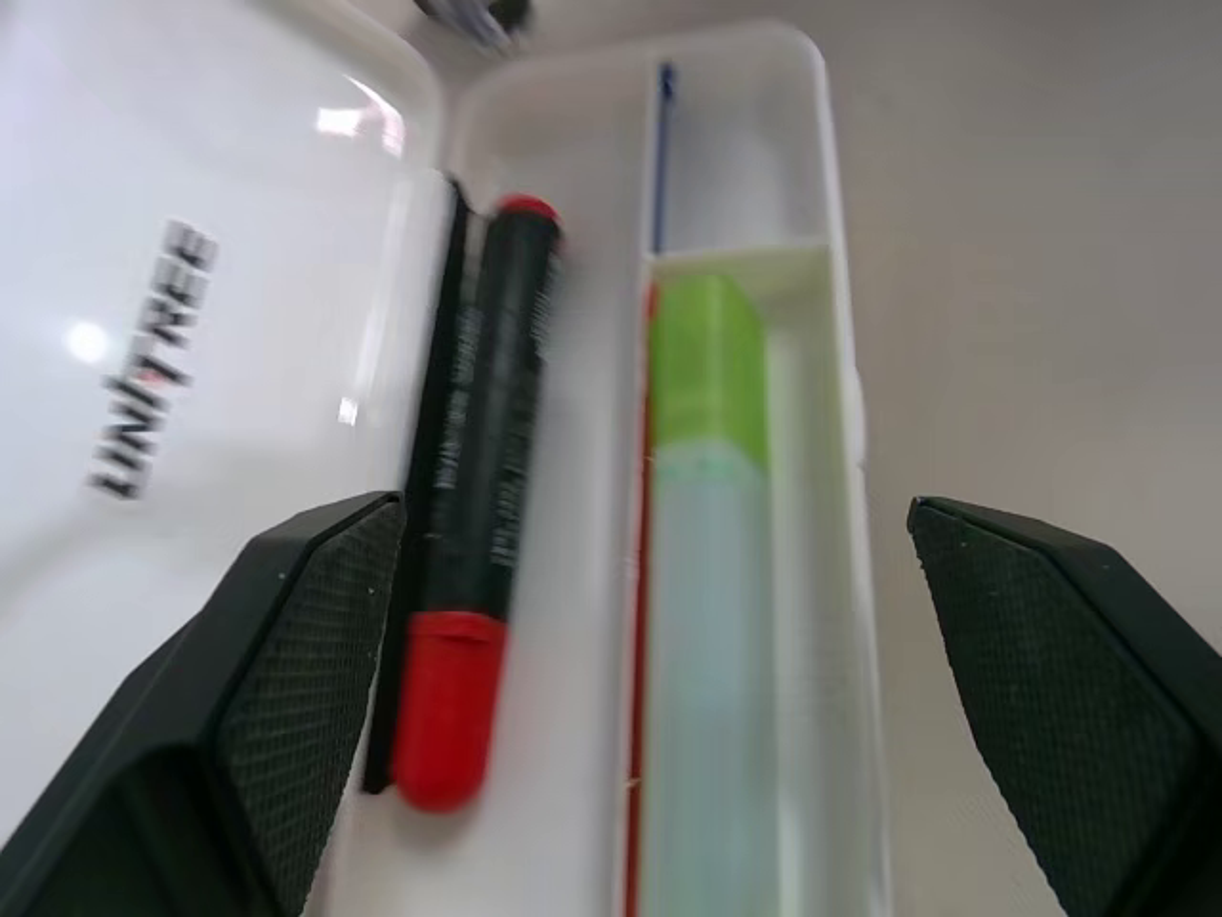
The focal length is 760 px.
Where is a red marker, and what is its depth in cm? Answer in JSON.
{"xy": [455, 639], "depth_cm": 13.0}
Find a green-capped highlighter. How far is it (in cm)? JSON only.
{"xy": [711, 721], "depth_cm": 11.9}
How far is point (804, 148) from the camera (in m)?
0.167
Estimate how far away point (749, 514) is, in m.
0.128
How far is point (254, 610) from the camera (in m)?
0.066
